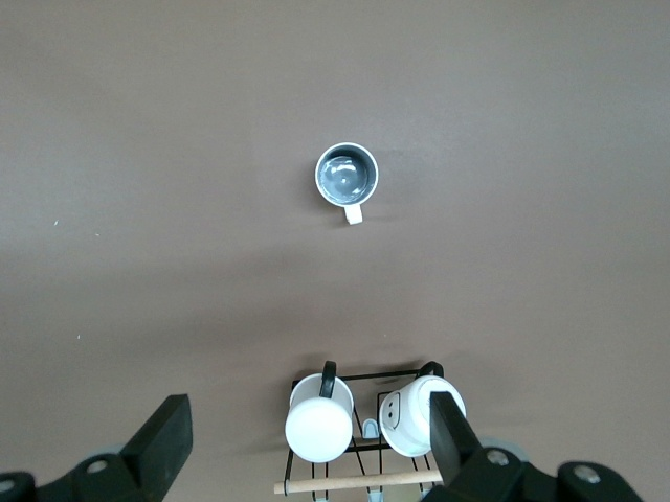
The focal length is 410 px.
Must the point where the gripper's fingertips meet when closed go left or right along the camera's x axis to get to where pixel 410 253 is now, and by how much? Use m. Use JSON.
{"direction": "right", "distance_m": 0.126}

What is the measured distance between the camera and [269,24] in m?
0.586

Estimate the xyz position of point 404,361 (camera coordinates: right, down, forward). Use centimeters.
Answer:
(11.0, 17.8, 66.3)

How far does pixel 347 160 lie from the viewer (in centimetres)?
57.9

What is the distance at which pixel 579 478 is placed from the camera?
0.094 m

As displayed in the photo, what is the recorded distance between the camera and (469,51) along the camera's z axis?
0.594 m

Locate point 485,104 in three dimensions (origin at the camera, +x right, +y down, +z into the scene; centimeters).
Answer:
(22.2, -22.4, 60.5)

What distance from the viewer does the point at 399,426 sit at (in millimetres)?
527

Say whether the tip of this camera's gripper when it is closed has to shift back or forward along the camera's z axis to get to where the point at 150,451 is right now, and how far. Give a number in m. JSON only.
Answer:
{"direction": "back", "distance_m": 0.047}

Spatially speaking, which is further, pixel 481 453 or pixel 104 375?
pixel 104 375

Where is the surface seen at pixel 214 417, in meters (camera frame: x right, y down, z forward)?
(-0.207, 0.276, 0.674)

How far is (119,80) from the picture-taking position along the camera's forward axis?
0.596 meters

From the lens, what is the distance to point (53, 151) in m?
0.610

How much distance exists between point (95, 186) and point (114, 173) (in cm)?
3.7

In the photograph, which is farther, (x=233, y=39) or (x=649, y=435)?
(x=649, y=435)

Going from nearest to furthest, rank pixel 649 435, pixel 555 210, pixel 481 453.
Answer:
pixel 481 453 < pixel 555 210 < pixel 649 435

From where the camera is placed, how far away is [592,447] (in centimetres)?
68.9

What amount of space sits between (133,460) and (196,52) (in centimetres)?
61.3

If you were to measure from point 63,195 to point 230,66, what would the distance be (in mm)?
325

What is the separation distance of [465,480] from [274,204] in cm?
56.0

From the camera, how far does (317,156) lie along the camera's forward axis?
0.615 m

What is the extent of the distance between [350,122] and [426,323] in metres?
0.337

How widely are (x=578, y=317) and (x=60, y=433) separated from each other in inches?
34.78

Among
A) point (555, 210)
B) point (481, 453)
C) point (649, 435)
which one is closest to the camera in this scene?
point (481, 453)

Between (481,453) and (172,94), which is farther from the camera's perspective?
(172,94)

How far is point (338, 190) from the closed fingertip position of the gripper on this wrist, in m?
0.455

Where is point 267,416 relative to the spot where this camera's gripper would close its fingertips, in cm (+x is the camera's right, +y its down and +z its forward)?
(-10.6, 21.5, 51.1)
